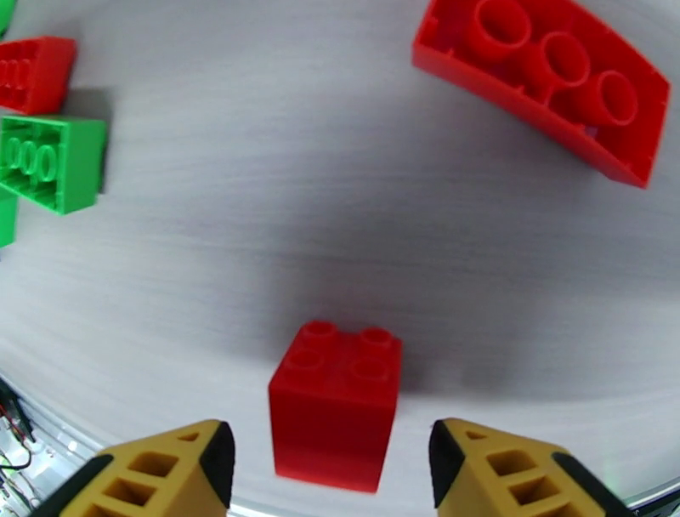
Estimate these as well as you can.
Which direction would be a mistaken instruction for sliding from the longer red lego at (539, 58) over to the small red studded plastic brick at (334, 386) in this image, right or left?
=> right
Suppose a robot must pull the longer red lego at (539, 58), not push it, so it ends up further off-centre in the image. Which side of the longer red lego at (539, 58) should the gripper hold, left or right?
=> right
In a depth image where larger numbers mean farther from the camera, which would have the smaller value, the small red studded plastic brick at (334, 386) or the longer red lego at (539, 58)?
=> the longer red lego
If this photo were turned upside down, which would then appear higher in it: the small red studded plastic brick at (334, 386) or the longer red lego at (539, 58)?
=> the small red studded plastic brick
